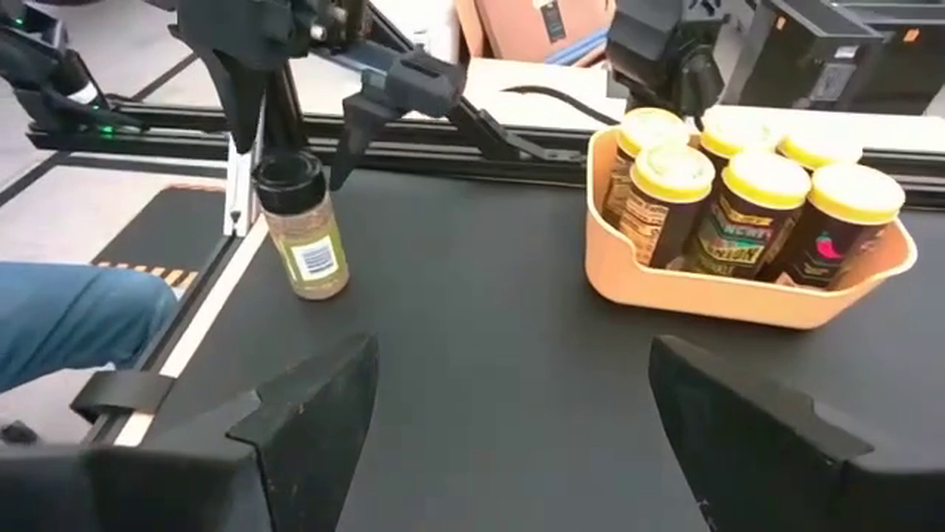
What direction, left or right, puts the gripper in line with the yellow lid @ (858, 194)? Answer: Right.
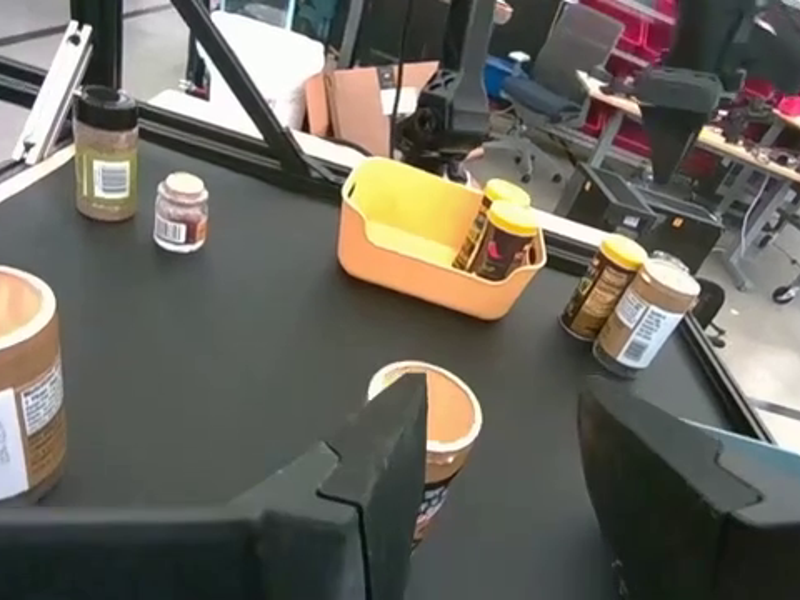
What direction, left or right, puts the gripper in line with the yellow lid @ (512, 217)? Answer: Right.
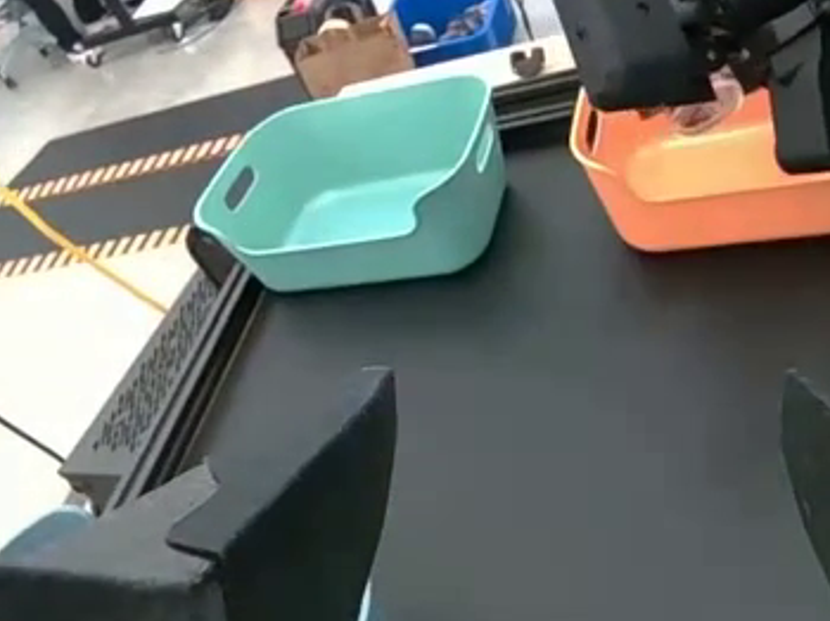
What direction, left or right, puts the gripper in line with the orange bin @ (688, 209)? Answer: Right.
